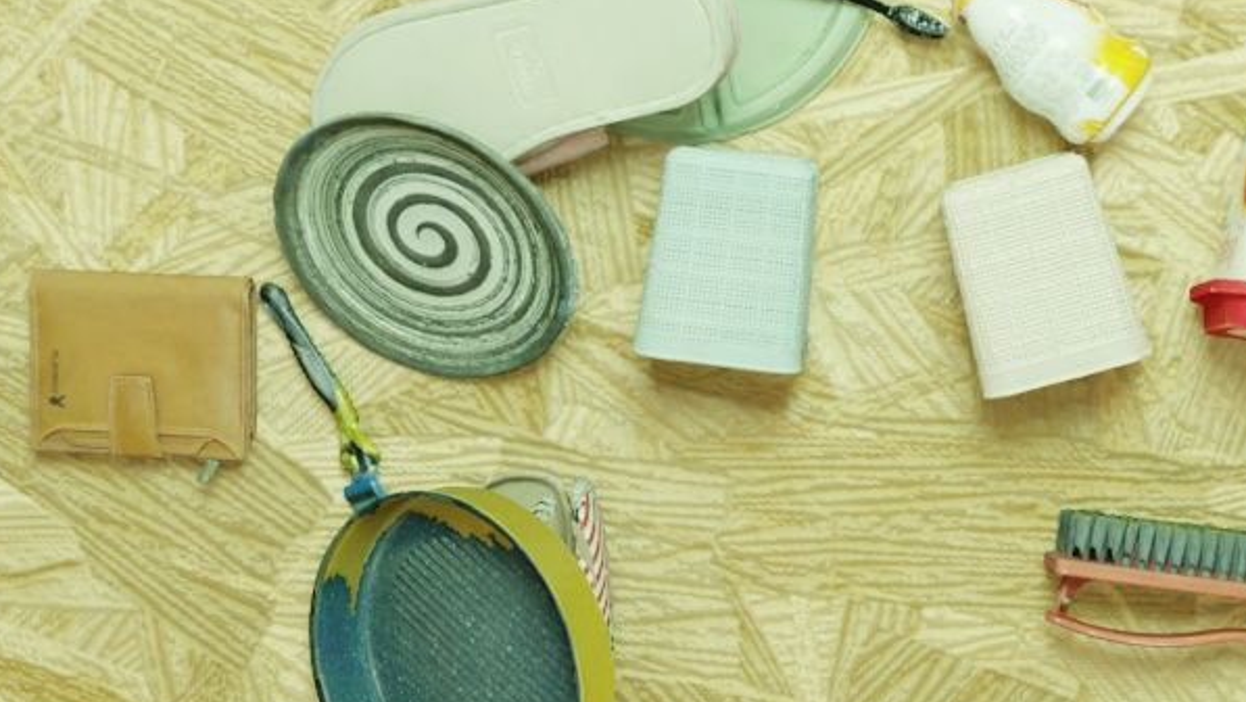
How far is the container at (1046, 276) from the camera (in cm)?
101.5
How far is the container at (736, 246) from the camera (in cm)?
103.1
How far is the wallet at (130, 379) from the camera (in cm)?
110.4
